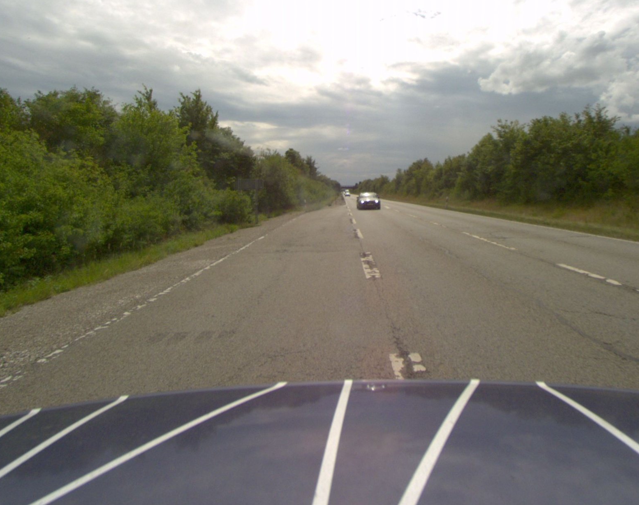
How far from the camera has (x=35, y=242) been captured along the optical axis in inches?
339

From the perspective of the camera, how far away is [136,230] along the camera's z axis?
12.1 m

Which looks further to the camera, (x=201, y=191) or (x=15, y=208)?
(x=201, y=191)

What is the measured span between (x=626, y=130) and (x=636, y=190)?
6619 mm

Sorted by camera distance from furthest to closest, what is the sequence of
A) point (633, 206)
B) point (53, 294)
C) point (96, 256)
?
point (633, 206), point (96, 256), point (53, 294)

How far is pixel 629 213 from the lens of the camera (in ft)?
49.6

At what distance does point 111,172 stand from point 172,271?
8.15m

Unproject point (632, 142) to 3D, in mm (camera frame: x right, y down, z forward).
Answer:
(16145, -5546, 17375)

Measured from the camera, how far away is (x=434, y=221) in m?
19.5

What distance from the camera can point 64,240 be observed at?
8.54 metres

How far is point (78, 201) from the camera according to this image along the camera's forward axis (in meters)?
9.46

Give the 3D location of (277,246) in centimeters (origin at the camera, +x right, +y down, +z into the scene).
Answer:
(-125, -24, 1194)

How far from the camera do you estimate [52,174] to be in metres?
10.1

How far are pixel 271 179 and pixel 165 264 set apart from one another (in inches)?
841

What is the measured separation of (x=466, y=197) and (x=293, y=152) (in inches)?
1394

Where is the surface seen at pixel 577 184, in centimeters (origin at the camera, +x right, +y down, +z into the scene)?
(1438, -374, 1935)

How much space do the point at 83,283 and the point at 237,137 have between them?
21517 millimetres

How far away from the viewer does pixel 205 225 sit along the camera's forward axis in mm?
17931

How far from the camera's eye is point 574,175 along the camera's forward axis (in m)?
19.1

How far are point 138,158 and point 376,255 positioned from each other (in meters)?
12.7

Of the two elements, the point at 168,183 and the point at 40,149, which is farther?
the point at 168,183

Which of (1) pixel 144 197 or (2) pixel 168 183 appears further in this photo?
(2) pixel 168 183

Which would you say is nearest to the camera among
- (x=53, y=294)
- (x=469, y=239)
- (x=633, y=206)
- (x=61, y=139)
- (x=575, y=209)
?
(x=53, y=294)
